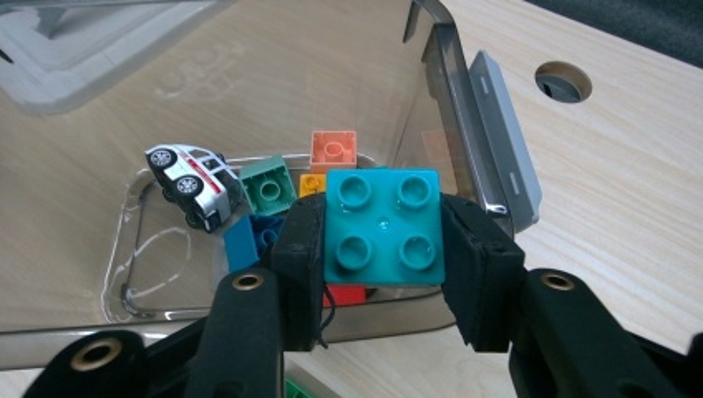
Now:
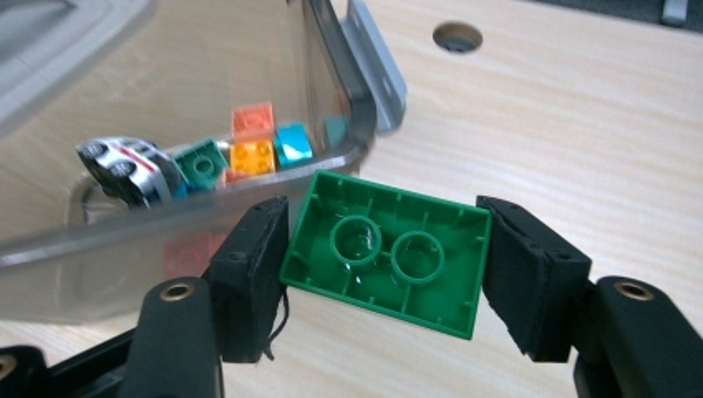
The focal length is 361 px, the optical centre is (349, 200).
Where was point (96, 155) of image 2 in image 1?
[165, 164]
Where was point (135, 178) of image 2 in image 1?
[199, 198]
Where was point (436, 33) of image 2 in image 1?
[538, 72]
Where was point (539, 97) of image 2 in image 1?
[648, 173]
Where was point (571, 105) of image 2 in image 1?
[685, 190]
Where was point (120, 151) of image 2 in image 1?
[188, 164]
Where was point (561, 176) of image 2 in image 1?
[660, 277]
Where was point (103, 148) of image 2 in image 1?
[172, 157]
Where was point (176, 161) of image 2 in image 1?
[242, 181]
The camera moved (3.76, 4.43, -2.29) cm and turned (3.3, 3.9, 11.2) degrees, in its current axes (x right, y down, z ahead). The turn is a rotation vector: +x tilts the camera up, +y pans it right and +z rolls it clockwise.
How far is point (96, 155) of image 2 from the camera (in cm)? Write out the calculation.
Match in image 1: (165, 164)
Lens distortion: small
With the camera's turn undone = (165, 164) rotated by (-3.3, -3.9, -11.2) degrees = (132, 224)
Disparity in y = 224 - 155 = 69 px
Pixels from centre = 224 - 200 = 24 px
Depth = (focal length * move down - pixels from centre * move ahead) / disparity = (361 * 4.43 - 24 * (-2.29)) / 69 = (1599.23 - (-54.96)) / 69 = 1654.19 / 69 = 24.0 cm
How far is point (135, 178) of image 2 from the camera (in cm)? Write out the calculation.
Match in image 1: (199, 198)
Lens distortion: small
With the camera's turn undone = (199, 198) rotated by (-3.3, -3.9, -11.2) degrees = (173, 252)
Disparity in y = 252 - 178 = 74 px
Pixels from centre = 252 - 200 = 52 px
Depth = (focal length * move down - pixels from centre * move ahead) / disparity = (361 * 4.43 - 52 * (-2.29)) / 74 = (1599.23 - (-119.08)) / 74 = 1718.31 / 74 = 23.2 cm
